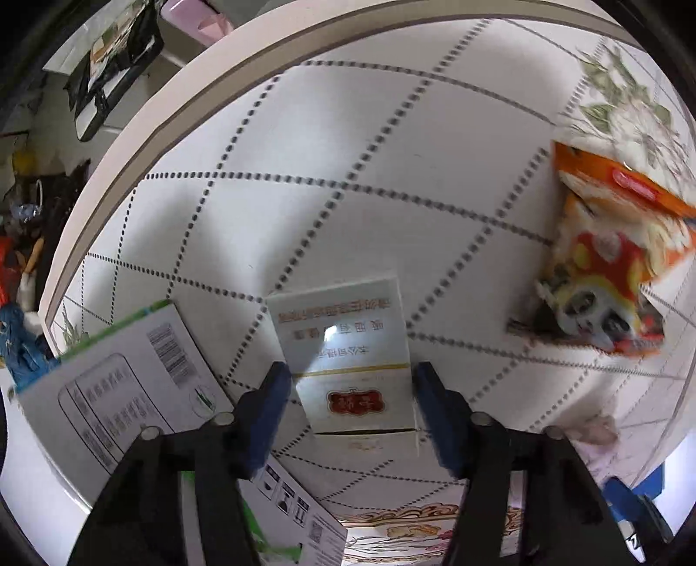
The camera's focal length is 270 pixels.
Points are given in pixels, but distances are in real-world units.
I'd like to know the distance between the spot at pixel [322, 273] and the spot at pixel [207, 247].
4.8 cm
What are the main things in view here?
Black gripper fingers, a small white pack, a large carton, a colourful snack bag
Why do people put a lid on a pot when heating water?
A lid keeps heat in, so the water boils sooner.
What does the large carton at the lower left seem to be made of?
Cardboard
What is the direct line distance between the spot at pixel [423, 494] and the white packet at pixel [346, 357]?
11.1 cm
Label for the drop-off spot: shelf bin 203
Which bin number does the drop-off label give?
Bin 203
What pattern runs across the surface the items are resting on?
It has dotted dark lines crossing to form a diamond grid on white.
